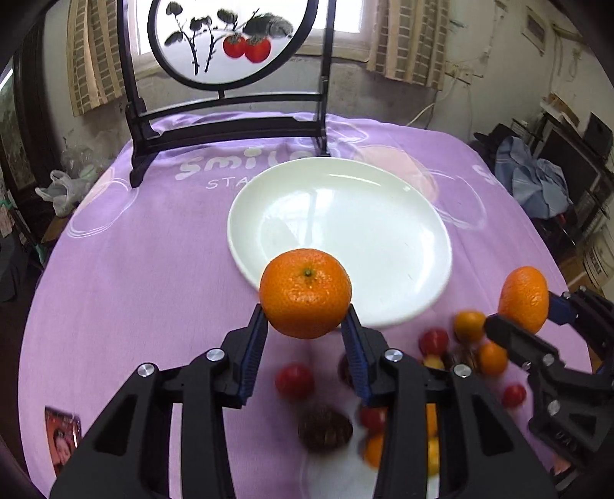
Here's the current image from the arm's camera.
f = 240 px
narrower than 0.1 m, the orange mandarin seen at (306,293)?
Yes

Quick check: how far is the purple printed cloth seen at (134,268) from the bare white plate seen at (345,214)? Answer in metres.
0.275 m

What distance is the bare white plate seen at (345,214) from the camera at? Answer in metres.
0.299 m

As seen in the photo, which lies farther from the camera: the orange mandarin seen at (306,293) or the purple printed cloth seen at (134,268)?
The purple printed cloth

